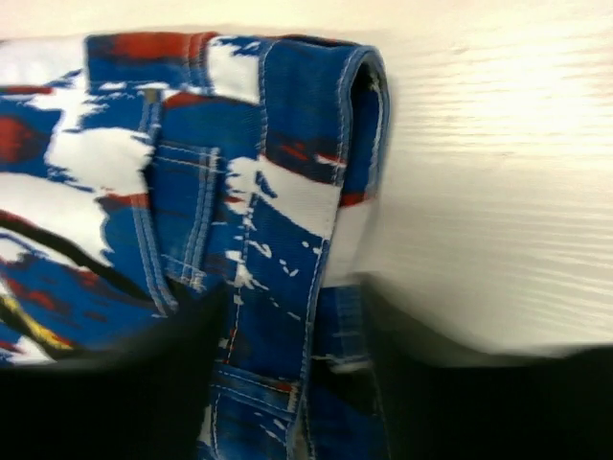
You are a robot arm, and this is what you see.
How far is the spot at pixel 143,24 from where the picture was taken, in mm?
191 millimeters.
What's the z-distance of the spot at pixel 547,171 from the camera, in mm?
122 millimeters.
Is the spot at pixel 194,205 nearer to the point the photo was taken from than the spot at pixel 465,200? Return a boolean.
False
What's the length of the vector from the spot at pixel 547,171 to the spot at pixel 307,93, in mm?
83 millimeters.
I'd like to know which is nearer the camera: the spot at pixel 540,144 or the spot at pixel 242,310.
The spot at pixel 540,144.
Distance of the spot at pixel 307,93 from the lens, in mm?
130 millimeters.
